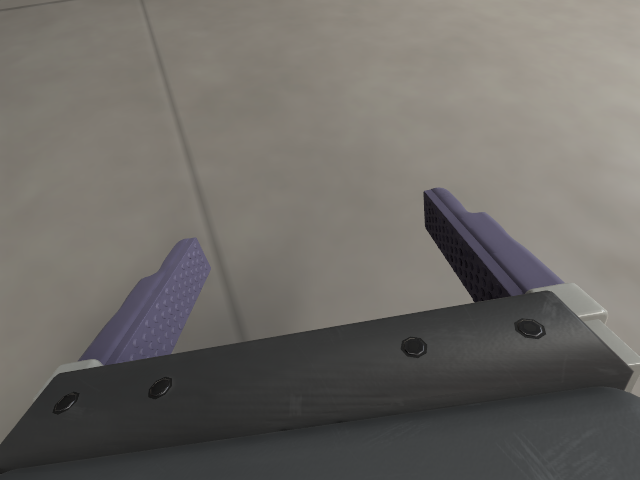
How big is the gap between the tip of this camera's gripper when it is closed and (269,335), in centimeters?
11.3

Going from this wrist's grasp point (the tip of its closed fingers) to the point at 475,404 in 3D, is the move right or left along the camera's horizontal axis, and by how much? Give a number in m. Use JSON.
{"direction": "right", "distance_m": 0.029}

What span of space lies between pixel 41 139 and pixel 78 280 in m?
0.23

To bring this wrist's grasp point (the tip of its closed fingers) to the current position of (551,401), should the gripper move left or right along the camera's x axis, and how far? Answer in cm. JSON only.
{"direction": "right", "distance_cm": 3.8}

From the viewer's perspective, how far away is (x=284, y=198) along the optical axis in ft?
1.02

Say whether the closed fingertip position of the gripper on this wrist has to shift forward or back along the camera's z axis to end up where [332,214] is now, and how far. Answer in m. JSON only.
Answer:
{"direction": "forward", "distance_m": 0.145}

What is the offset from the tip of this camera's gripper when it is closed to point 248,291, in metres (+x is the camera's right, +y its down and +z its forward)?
(-0.053, 0.046, 0.099)

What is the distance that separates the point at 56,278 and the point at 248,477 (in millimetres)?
303

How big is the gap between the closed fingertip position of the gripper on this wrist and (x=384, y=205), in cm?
16.8

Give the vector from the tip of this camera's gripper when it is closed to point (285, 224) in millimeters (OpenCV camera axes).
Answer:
(-28, -11, 138)

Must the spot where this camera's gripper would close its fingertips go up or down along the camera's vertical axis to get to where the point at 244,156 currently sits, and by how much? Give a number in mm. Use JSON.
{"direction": "up", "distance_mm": 90}

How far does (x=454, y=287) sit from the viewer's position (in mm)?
251

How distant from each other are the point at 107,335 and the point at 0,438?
0.620 ft

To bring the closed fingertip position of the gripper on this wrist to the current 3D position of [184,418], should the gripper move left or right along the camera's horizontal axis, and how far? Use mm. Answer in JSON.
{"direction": "left", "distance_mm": 19}

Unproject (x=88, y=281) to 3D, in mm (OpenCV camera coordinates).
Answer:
(-193, 35, 259)

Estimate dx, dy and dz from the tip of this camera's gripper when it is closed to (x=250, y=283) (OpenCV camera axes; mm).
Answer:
(-53, 40, 103)

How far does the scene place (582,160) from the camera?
0.34m

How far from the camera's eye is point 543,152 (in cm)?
34.5

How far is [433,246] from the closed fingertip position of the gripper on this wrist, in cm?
16.1

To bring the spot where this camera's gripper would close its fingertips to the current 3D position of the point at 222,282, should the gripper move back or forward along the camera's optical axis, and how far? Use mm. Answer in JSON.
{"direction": "forward", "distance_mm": 104}
